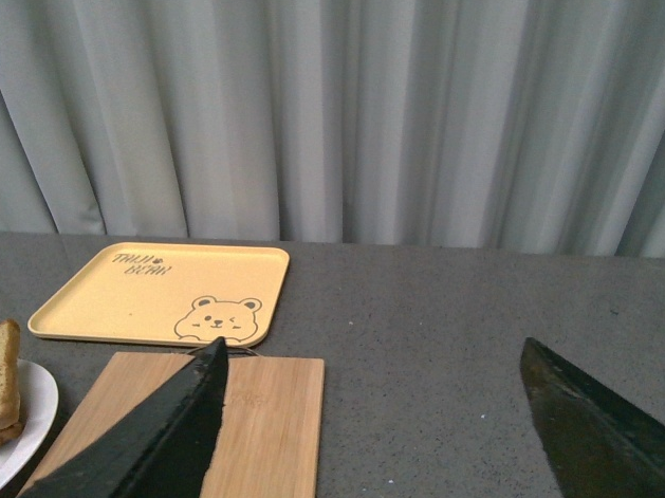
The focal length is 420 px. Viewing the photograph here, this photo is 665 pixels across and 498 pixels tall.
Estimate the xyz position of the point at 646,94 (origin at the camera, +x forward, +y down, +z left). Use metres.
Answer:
(0.594, -0.218, -0.444)

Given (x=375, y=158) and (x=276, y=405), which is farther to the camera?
(x=375, y=158)

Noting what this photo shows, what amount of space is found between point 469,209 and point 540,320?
0.734 ft

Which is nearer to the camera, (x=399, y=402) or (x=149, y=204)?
(x=399, y=402)

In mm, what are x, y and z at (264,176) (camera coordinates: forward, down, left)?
(685, -118, 110)

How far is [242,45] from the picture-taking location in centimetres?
57.6

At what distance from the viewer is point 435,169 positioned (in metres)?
0.699

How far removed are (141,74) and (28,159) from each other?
270 millimetres

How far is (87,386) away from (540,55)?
0.720 m

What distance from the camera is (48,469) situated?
0.354 metres

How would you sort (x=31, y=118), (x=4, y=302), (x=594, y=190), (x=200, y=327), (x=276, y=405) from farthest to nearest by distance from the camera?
(x=594, y=190) > (x=31, y=118) > (x=4, y=302) > (x=200, y=327) > (x=276, y=405)

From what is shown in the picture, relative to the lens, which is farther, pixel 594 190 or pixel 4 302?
pixel 594 190

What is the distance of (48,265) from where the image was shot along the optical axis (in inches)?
26.03

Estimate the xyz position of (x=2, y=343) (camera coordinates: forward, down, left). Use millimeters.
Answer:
(404, 92, 321)

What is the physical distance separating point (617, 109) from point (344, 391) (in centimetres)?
57.2

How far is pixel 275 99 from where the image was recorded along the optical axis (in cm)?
64.6

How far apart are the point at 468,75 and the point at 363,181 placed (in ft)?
0.737

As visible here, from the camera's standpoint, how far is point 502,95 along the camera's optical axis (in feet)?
1.957

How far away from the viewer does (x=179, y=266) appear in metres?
0.658

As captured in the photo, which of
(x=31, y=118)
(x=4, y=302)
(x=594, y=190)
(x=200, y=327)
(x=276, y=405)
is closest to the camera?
(x=276, y=405)

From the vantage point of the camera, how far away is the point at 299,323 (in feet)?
1.777

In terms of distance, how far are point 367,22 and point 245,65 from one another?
0.180 m

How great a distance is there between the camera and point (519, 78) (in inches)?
23.34
